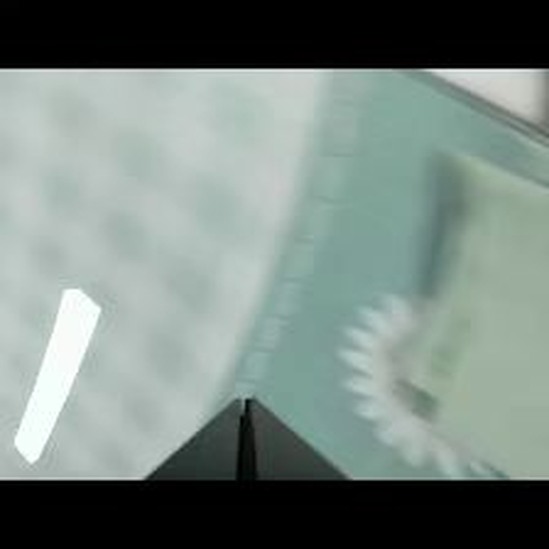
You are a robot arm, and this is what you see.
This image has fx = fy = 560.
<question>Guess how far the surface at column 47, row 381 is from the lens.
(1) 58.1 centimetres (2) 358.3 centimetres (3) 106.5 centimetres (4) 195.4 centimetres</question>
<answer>1</answer>
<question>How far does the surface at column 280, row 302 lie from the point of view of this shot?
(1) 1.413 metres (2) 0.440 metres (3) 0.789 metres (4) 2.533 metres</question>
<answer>2</answer>
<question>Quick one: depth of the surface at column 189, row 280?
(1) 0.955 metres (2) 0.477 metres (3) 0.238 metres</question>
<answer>2</answer>
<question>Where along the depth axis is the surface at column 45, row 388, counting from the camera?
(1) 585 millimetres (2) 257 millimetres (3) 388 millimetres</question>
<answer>1</answer>
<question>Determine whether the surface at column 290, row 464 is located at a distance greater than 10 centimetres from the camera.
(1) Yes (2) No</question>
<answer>1</answer>
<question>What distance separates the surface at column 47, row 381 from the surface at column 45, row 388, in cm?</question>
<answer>1.0 centimetres.</answer>
